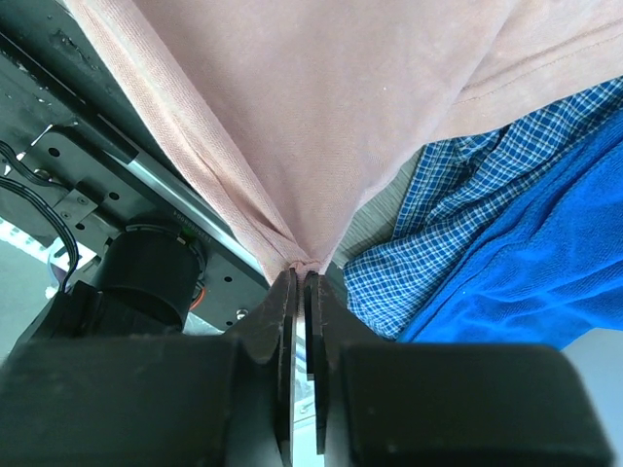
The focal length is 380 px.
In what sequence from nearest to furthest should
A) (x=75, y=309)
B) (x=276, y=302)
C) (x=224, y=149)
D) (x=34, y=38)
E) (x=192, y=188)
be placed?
(x=276, y=302) → (x=224, y=149) → (x=75, y=309) → (x=34, y=38) → (x=192, y=188)

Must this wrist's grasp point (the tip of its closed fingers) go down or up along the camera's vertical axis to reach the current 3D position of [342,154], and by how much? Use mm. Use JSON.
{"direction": "up", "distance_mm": 56}

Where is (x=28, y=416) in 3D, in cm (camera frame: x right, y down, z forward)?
(-2.3, 1.5, 3.0)

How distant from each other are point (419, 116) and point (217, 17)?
0.11 meters

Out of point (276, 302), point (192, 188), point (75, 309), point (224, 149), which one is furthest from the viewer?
point (192, 188)

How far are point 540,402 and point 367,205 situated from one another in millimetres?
235

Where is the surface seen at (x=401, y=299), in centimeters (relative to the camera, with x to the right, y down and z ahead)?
(6.4, 4.8, 27.5)

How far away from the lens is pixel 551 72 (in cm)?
18.9

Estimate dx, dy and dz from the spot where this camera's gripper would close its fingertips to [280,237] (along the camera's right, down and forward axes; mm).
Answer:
(-10, -16, 2)

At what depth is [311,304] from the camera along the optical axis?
10.7 cm

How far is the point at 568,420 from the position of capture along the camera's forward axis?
30 millimetres

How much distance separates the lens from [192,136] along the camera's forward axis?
14.8 centimetres

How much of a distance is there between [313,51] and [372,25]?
0.03 meters

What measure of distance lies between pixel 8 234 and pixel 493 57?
332 mm

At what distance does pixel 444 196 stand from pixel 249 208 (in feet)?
0.47

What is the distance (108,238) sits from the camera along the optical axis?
0.864ft

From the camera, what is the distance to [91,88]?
0.21 metres

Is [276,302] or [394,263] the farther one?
[394,263]

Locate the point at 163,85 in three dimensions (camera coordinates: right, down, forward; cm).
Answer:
(-5.6, -5.5, 14.1)

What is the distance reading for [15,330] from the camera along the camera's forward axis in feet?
1.13

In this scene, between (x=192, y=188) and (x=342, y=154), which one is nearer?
(x=342, y=154)

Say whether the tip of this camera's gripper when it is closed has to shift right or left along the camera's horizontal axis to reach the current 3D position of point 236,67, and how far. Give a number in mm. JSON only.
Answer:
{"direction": "left", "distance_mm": 34}

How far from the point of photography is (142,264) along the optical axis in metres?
0.22

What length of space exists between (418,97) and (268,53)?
7.7cm

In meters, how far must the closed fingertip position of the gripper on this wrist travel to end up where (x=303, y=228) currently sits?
0.03

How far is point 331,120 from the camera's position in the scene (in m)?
0.19

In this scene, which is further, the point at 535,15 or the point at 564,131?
the point at 564,131
